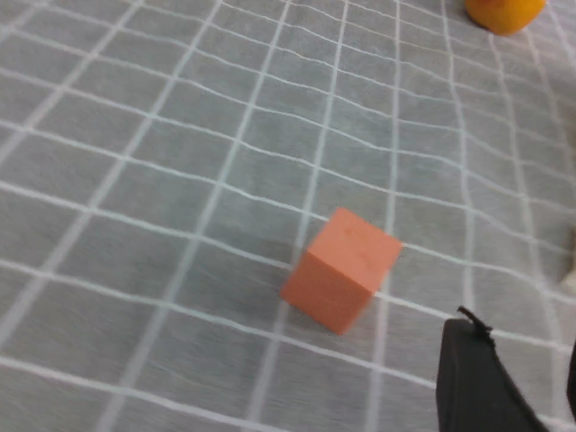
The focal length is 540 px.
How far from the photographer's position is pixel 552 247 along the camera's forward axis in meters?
0.32

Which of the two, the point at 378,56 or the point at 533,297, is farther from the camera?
the point at 378,56

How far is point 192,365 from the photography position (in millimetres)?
205

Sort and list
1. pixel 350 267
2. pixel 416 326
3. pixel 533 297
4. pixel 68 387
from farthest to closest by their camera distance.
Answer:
pixel 533 297
pixel 416 326
pixel 350 267
pixel 68 387

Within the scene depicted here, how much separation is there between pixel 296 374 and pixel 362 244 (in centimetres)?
6.0

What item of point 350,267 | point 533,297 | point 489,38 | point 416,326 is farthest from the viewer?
point 489,38

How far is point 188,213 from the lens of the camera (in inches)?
10.10

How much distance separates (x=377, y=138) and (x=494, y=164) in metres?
0.09

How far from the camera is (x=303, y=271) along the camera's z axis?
221mm

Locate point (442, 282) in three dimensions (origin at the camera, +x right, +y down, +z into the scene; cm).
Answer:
(8.0, 3.5, 27.5)

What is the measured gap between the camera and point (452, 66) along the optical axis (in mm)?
445

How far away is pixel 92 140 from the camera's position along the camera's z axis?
10.76 inches

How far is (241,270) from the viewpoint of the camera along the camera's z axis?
24.2 cm

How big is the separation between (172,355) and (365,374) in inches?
3.14

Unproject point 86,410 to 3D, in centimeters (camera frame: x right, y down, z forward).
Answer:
(-6.6, 6.4, 18.3)

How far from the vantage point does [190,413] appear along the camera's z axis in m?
0.19

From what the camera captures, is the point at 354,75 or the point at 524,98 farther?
the point at 524,98

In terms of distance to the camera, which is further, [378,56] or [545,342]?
[378,56]

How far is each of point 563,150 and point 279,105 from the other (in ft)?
0.75

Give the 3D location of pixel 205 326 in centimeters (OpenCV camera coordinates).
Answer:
(-3.3, 4.4, 21.8)

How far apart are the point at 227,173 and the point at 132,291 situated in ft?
0.29

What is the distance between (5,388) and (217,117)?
0.18m

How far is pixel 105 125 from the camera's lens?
284 mm
